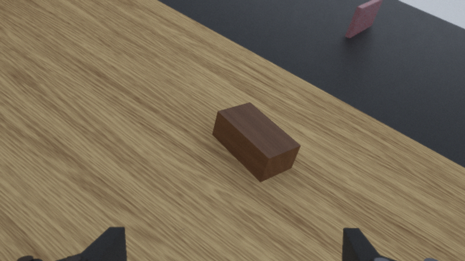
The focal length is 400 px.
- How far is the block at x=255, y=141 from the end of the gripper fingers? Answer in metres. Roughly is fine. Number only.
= 0.15
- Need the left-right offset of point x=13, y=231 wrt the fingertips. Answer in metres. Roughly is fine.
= 0.13 to the left
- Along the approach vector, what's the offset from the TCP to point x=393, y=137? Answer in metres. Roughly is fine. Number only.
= 0.25
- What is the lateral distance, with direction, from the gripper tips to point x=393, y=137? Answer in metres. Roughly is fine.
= 0.14 to the right
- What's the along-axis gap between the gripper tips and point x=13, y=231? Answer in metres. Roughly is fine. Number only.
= 0.06
